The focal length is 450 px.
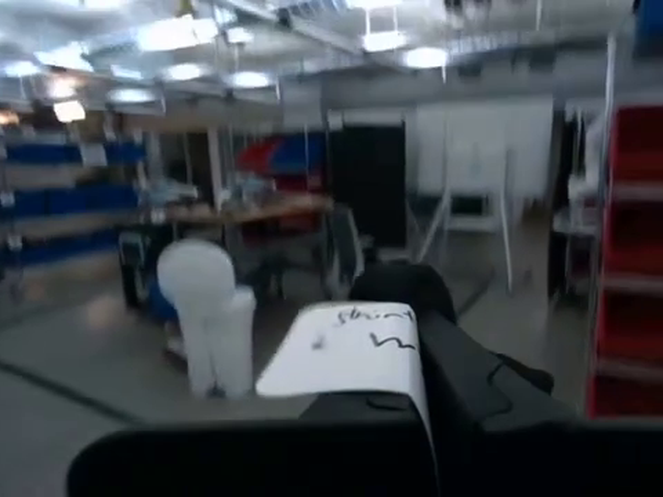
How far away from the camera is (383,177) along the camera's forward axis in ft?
11.568

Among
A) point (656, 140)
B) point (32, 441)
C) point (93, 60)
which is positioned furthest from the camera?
point (93, 60)

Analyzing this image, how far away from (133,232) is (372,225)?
184.8 cm

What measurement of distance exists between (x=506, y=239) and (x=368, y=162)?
1.955 metres

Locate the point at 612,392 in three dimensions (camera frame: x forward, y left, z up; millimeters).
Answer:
(1657, -1119, -576)

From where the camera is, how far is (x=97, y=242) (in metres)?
5.072

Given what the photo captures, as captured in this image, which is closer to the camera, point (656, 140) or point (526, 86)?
point (656, 140)

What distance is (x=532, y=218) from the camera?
178.21 inches

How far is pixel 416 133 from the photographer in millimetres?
4831

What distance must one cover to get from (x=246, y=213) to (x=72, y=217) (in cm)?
271.1

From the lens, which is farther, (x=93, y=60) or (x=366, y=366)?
(x=93, y=60)

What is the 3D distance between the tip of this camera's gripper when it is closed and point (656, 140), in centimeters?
183.1

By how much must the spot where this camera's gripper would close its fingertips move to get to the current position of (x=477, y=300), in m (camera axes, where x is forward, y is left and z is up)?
(3.856, -1.311, -0.452)

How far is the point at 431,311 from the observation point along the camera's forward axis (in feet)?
0.337

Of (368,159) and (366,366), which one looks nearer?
(366,366)

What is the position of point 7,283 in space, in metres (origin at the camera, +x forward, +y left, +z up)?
(4.705, 3.154, -0.347)

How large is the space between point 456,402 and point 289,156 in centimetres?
456.3

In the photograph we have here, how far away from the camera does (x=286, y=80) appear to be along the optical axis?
208.39 inches

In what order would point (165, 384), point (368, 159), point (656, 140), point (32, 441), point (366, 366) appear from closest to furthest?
point (366, 366) → point (656, 140) → point (32, 441) → point (165, 384) → point (368, 159)

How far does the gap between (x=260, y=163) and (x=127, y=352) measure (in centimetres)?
223.4

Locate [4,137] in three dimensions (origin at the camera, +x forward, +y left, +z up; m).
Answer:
(4.643, 3.126, 1.072)

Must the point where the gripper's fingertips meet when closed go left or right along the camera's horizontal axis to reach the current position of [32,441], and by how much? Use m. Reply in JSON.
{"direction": "left", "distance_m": 1.499}

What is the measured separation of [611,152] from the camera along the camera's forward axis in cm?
151.5

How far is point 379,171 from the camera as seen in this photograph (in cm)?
355.7

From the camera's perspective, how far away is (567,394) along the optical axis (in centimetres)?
245.1

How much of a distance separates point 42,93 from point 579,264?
5.404 metres

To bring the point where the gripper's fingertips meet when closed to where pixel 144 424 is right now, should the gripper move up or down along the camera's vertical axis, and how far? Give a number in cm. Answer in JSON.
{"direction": "down", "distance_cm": 90.7}
